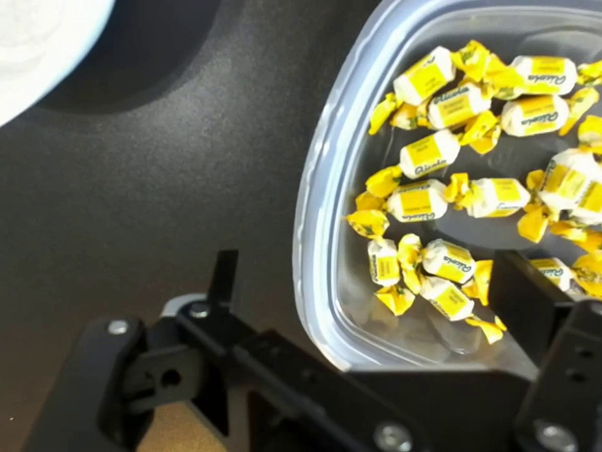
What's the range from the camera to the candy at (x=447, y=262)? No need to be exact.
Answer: It's 0.22 metres away.
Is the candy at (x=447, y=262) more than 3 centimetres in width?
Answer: no
